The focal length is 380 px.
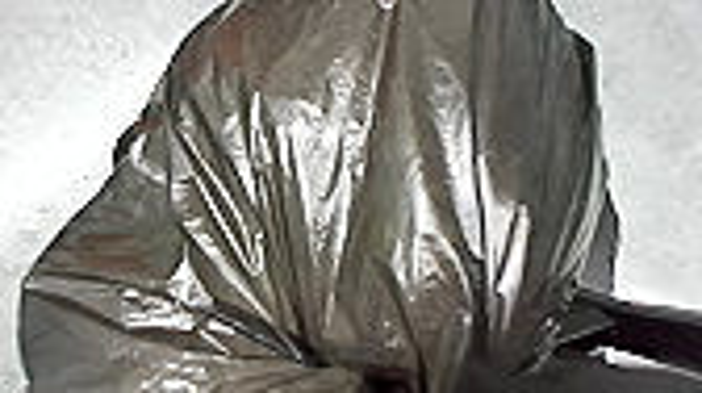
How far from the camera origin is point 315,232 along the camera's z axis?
133 millimetres

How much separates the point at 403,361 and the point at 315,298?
0.121 feet

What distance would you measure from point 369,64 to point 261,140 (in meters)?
0.048

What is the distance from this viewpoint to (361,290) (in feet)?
0.428

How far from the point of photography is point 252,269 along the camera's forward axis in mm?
137

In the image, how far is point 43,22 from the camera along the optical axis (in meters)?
0.609

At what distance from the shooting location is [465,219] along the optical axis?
13.0 cm

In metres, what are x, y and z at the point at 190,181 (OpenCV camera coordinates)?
(-0.061, -0.006, 0.144)

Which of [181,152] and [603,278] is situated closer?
[181,152]

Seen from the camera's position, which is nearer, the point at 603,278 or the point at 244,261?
the point at 244,261

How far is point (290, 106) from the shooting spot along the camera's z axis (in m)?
0.138

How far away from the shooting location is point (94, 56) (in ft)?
2.042

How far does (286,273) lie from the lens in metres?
0.136

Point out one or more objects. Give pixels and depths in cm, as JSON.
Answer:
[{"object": "trash bag", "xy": [344, 190], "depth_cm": 13.4}]

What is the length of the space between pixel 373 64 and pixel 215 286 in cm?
9.9

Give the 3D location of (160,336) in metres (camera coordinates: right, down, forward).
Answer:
(-0.067, 0.049, 0.134)

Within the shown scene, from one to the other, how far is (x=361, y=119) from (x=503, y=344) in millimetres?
94
